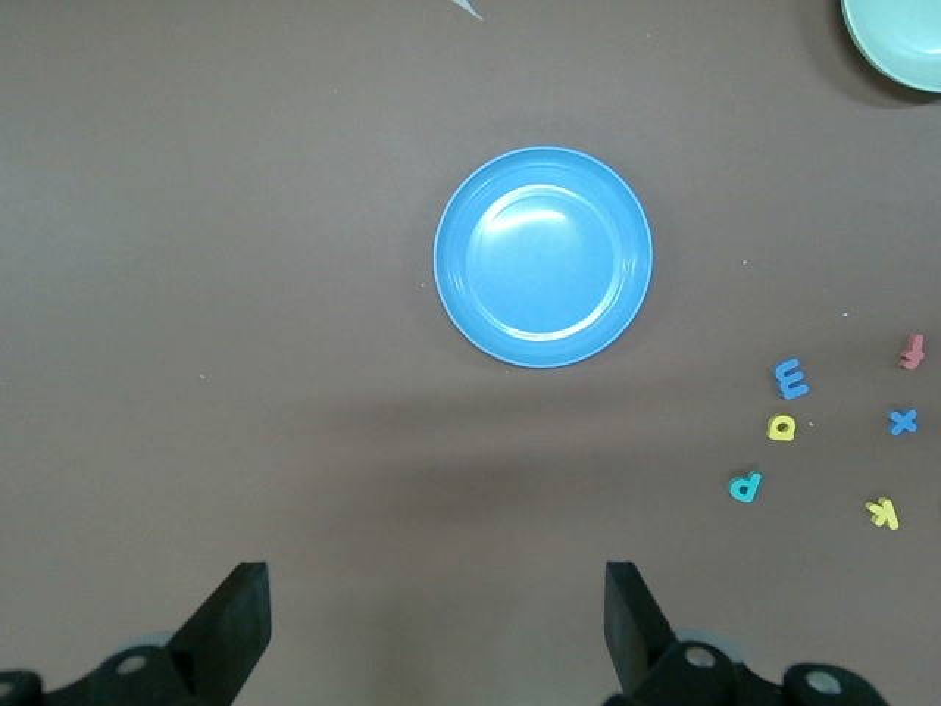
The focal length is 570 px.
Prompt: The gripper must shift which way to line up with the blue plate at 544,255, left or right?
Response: Right.

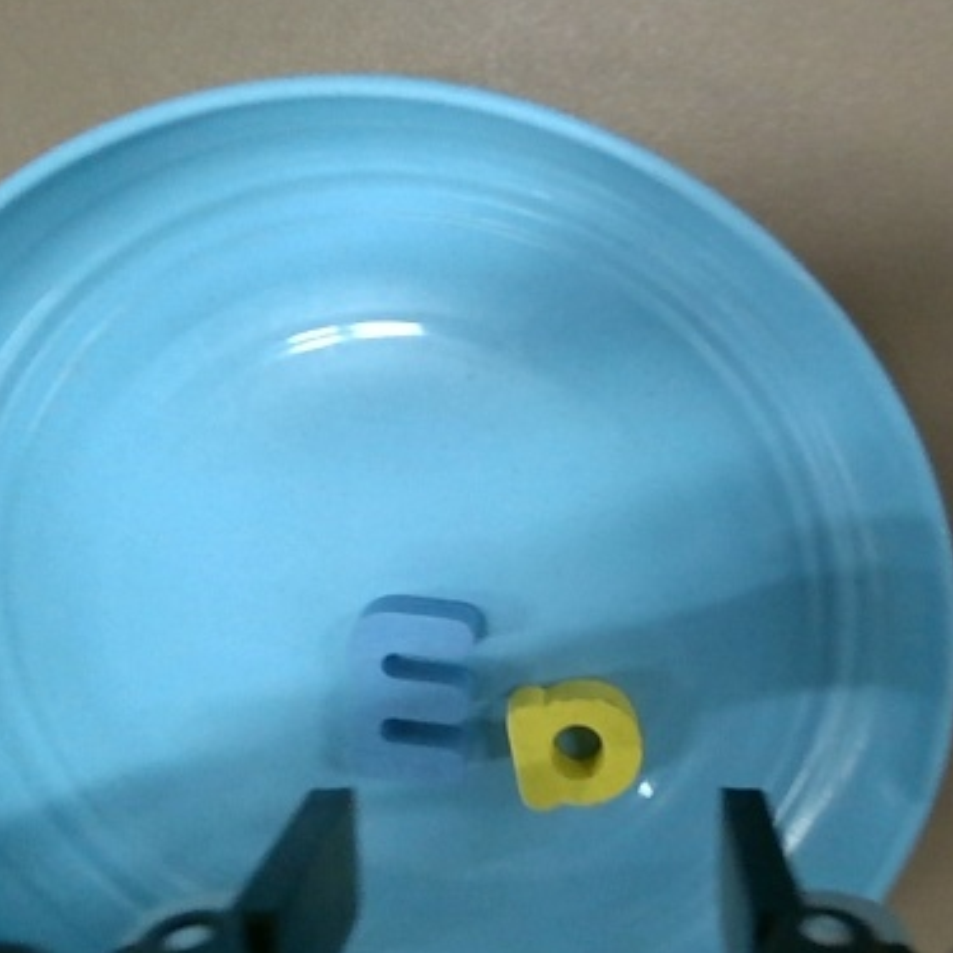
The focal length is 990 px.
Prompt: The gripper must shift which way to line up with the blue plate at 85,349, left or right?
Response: Left.

